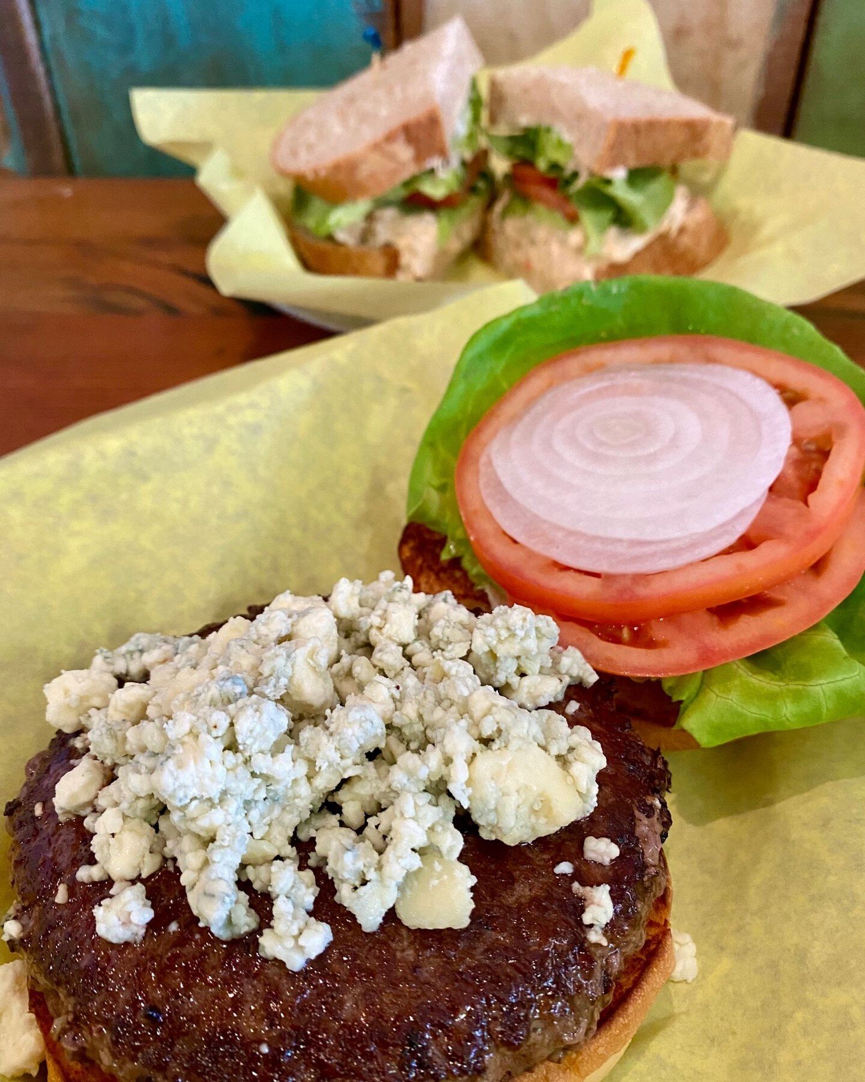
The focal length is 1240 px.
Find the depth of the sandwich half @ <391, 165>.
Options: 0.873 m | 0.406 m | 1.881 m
0.406 m

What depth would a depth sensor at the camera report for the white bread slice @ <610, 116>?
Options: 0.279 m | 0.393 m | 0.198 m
0.393 m

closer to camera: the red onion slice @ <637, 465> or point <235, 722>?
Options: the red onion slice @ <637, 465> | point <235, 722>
point <235, 722>

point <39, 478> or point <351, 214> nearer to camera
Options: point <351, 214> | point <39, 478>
point <39, 478>

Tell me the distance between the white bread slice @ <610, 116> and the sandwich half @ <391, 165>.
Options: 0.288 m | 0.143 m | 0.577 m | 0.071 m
0.071 m

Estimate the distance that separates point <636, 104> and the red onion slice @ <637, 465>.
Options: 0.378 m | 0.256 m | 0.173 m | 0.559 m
0.173 m

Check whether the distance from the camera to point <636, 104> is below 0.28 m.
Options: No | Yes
No

